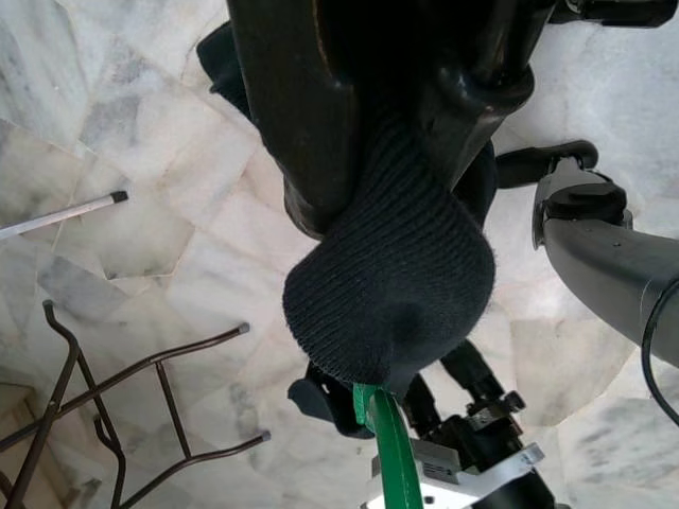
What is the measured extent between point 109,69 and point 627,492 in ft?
5.346

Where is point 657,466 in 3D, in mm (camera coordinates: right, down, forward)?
(805, 515, 1058)

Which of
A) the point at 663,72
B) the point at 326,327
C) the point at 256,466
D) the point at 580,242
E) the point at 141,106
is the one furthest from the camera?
the point at 256,466

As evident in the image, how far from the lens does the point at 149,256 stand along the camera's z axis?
41.44 inches

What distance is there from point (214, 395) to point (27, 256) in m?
0.638

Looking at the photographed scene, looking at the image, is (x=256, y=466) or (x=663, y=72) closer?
(x=663, y=72)

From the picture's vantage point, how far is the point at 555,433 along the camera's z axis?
107.0 cm

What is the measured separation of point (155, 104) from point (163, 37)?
13.2 centimetres

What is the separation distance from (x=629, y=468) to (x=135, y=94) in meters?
1.488

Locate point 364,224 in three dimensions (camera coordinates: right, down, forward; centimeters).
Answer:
(0.4, -0.6, 6.5)

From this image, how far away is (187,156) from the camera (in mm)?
915

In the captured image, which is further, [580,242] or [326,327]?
[580,242]

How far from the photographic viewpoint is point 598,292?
325mm

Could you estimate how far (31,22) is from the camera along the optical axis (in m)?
0.857

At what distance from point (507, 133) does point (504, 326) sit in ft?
1.411

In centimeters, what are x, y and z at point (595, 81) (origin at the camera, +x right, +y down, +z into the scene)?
(43.5, -30.9, 70.7)

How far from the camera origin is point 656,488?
3.583 ft

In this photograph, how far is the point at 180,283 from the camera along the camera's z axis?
1073 millimetres

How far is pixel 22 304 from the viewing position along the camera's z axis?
1216 millimetres

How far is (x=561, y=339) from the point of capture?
0.943m

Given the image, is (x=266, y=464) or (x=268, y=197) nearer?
(x=268, y=197)

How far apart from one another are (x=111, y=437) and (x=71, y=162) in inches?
29.48

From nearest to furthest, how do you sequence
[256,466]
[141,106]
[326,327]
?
[326,327], [141,106], [256,466]
